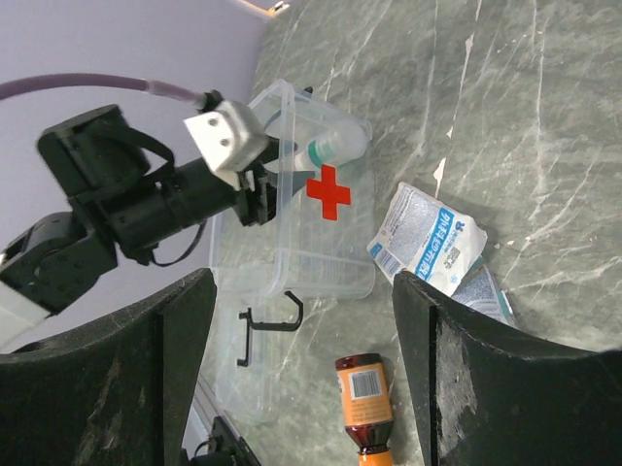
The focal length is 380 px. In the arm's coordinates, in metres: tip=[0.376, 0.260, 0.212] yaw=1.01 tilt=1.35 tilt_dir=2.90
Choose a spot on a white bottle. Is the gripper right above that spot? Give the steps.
White bottle: pixel (344, 143)
Spot straight below the gripper: (550, 305)
Offset right in the picture ~ -0.161 m
Offset up in the picture ~ 0.185 m
Picture right, in the arm's axes = (cos(yaw), sin(yaw)) = (cos(1.01), sin(1.01)) = (0.532, 0.847)
Picture up, in the arm's axes = (-sin(yaw), cos(yaw)) = (-0.847, 0.532)
Move = offset right * picture right + offset up * picture up = -0.161 * (0.532, 0.847) + 0.185 * (-0.847, 0.532) = (-0.242, -0.038) m
Goal = tip + move = (0.376, 0.260) + (-0.242, -0.038) = (0.134, 0.222) m
Length of the move = sqrt((-0.242)**2 + (-0.038)**2) = 0.245 m
Lined up (within 0.02 m)? 0.245 >= 0.02, so no
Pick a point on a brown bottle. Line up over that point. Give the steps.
Brown bottle: pixel (367, 416)
Spot straight below the gripper: (550, 305)
Offset right in the picture ~ -0.147 m
Offset up in the picture ~ -0.085 m
Picture right, in the arm's axes = (cos(yaw), sin(yaw)) = (cos(1.01), sin(1.01)) = (0.532, 0.847)
Picture up, in the arm's axes = (-sin(yaw), cos(yaw)) = (-0.847, 0.532)
Move = offset right * picture right + offset up * picture up = -0.147 * (0.532, 0.847) + (-0.085) * (-0.847, 0.532) = (-0.006, -0.170) m
Goal = tip + move = (0.376, 0.260) + (-0.006, -0.170) = (0.370, 0.090) m
Length of the move = sqrt((-0.006)**2 + (-0.170)**2) = 0.170 m
Already lined up (within 0.02 m)? 0.170 >= 0.02, so no
